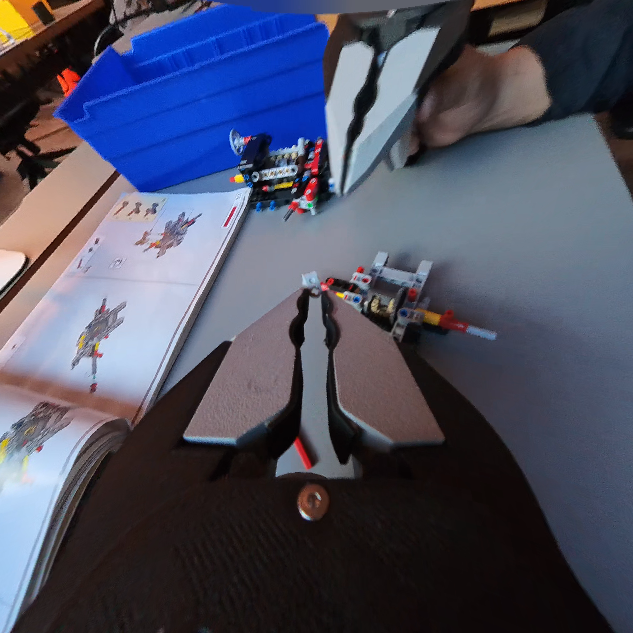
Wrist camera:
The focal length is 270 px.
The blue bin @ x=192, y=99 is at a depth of 270mm.
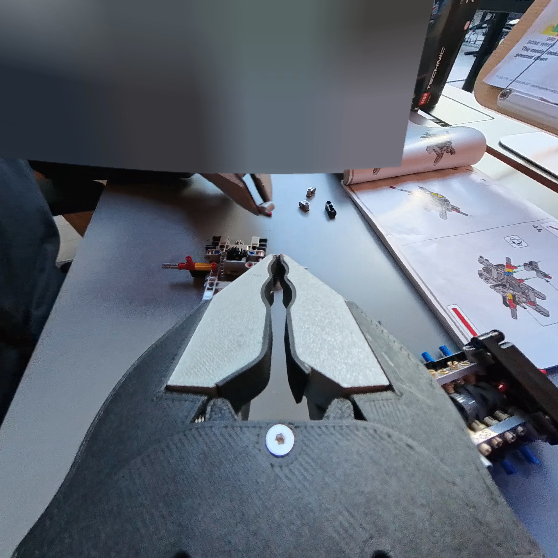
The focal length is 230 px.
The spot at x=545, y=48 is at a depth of 285mm.
